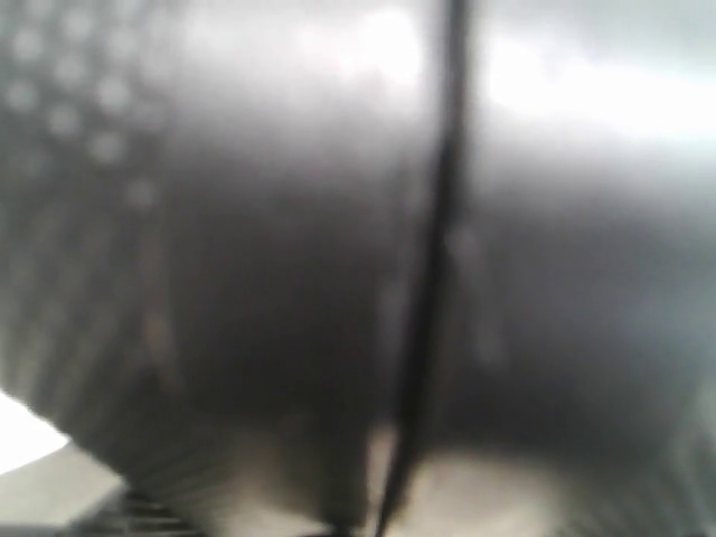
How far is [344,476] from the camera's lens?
5.9cm

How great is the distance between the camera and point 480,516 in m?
0.052

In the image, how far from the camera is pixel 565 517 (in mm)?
52

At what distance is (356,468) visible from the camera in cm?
5.9

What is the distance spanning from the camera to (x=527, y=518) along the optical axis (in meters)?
0.052

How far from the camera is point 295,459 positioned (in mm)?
72

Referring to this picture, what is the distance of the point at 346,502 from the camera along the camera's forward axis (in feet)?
0.184
